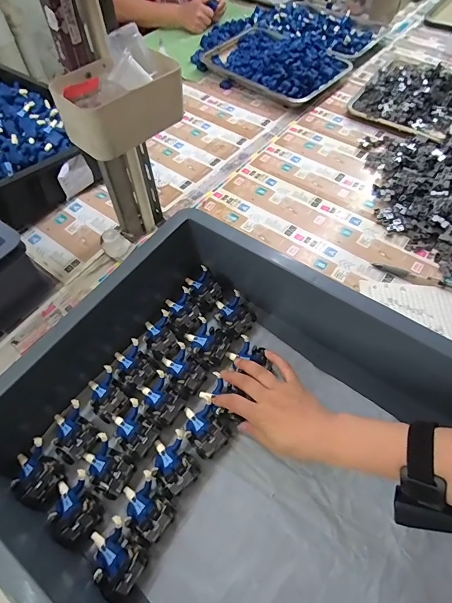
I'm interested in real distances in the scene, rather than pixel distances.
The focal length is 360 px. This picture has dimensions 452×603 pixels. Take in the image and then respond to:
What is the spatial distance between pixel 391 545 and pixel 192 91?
3.232ft

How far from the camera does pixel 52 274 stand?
0.60 m

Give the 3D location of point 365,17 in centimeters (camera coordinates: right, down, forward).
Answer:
(41.6, -84.8, 108.1)

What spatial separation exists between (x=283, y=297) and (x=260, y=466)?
0.21 m

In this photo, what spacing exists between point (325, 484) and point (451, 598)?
0.501 ft

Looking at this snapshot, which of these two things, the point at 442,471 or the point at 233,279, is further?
the point at 233,279

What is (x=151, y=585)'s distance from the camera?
0.38 meters

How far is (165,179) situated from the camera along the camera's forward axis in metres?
0.75

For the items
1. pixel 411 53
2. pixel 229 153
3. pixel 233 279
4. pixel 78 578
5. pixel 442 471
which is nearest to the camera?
pixel 442 471

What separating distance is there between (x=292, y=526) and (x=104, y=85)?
536 millimetres

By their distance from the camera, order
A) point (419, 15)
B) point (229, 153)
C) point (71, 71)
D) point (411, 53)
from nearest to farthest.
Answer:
point (71, 71) → point (229, 153) → point (411, 53) → point (419, 15)

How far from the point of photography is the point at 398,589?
369 millimetres

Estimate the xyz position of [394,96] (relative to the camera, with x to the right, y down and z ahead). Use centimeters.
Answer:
(38.4, -46.7, 82.5)

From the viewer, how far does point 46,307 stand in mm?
574

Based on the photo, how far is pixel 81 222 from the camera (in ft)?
2.17

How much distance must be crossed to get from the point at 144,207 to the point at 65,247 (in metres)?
0.16

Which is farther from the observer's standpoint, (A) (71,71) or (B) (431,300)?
(B) (431,300)

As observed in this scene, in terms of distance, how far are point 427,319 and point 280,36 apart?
90.6 cm

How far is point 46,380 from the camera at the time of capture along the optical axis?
1.531 feet

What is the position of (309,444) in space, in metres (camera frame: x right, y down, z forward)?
(0.087, 0.148, 0.374)

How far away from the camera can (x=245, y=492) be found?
41.8cm

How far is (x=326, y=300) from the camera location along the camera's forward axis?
0.43 meters

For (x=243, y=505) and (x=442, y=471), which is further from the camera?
(x=243, y=505)
